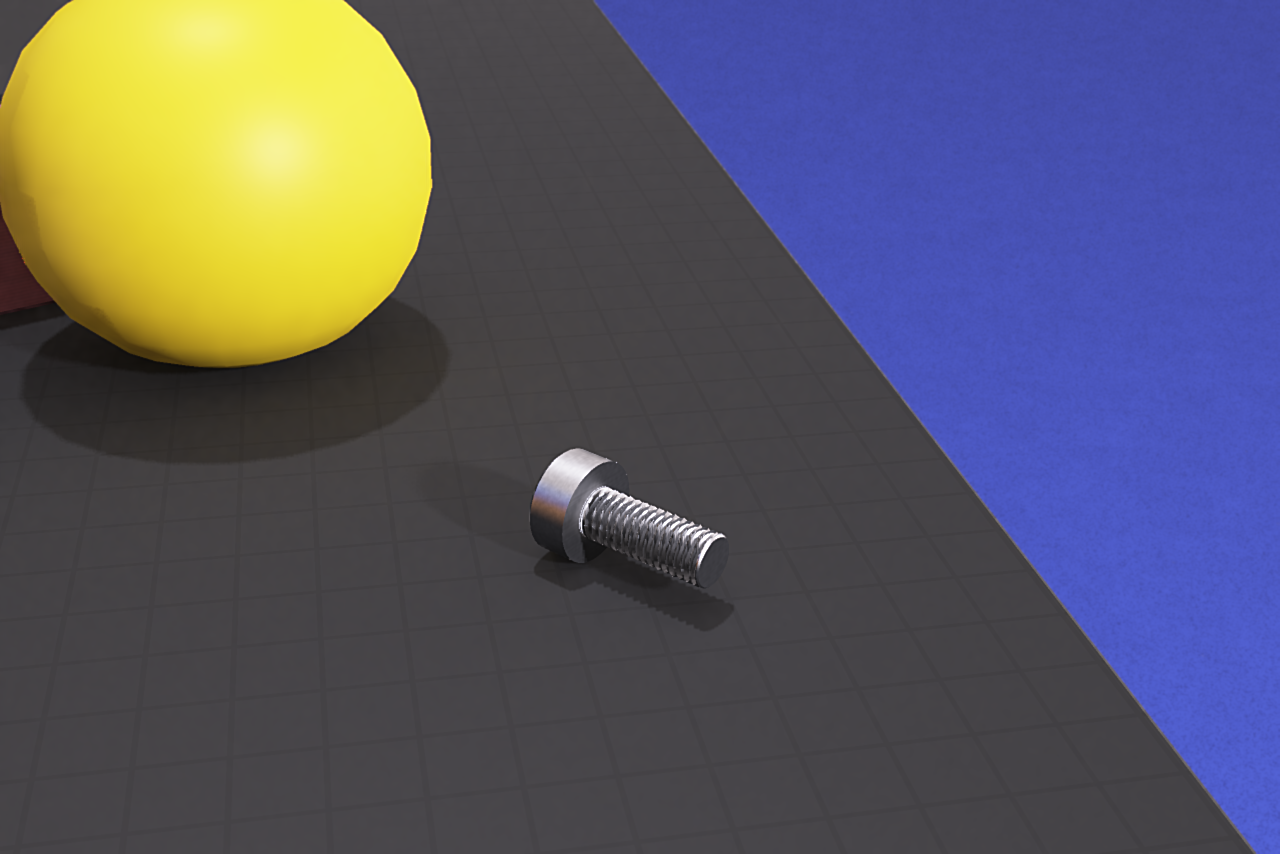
> I'm trying to figure out if the surface at (x=1057, y=148) or the surface at (x=207, y=5) is closer to the camera. Which?
The surface at (x=207, y=5).
> Where along the depth axis is the bolt near (x=605, y=517), counting from the camera? In mm, please.
~215 mm.
> Tell me the distance from the viewpoint to the surface at (x=111, y=121). In mm, please.
~233 mm.
> Out of the surface at (x=390, y=608) and the surface at (x=1239, y=71), which one is the farther away?
The surface at (x=1239, y=71).
> Could you work out the distance between the surface at (x=1239, y=71) and the bolt near (x=605, y=517)? In mm, please.
~4178 mm.
> At what distance from the camera does the surface at (x=826, y=414) appear? In mm, please.
~265 mm.
> Depth reading at the surface at (x=371, y=152)? In mm, please.
~248 mm.
